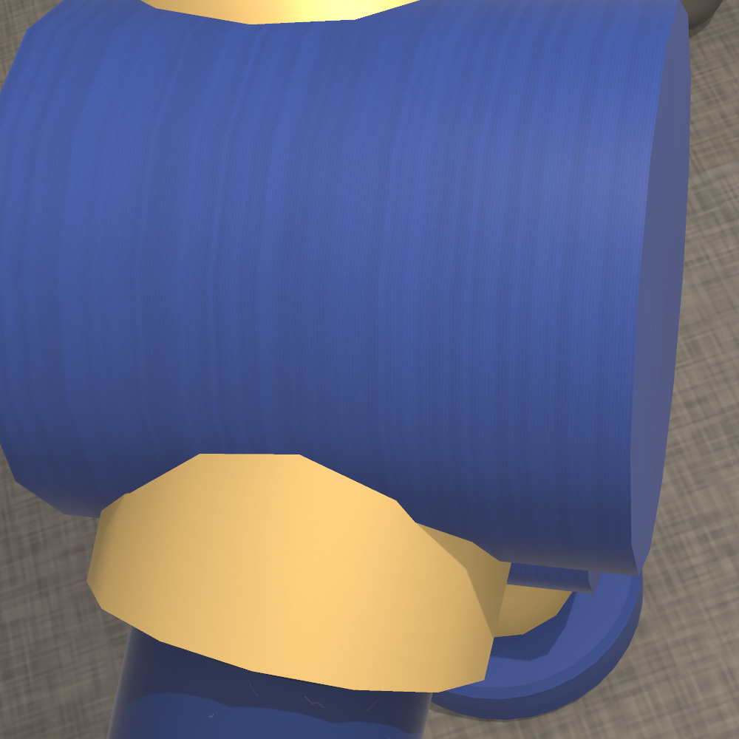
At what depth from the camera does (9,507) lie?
0.880m

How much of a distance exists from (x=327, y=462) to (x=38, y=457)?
56 mm

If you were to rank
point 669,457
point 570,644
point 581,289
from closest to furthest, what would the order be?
point 581,289
point 570,644
point 669,457

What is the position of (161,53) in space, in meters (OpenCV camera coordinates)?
(-0.036, -0.055, 0.278)

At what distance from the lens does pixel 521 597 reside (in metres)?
0.720

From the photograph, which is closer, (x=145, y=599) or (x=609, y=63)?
(x=609, y=63)

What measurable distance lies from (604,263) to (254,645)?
89 millimetres

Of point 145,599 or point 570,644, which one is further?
point 570,644

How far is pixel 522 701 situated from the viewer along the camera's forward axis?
744 mm

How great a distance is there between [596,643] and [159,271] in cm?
51.9

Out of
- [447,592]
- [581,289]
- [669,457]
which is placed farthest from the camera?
[669,457]

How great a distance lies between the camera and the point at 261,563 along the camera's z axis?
274mm

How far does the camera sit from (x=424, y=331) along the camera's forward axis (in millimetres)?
255

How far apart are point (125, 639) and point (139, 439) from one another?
566 mm

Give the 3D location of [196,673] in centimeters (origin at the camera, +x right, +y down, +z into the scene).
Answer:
(-3.1, 5.5, 28.9)

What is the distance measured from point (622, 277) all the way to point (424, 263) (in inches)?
1.23

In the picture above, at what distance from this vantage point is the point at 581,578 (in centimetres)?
64.8

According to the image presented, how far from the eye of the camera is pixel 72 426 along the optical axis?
281 millimetres

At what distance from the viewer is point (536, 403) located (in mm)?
254

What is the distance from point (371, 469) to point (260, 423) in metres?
0.020

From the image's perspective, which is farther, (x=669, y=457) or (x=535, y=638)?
(x=669, y=457)

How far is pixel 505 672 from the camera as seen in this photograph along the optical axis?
74.2 cm

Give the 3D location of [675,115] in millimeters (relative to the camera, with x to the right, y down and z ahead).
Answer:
(55, -46, 290)
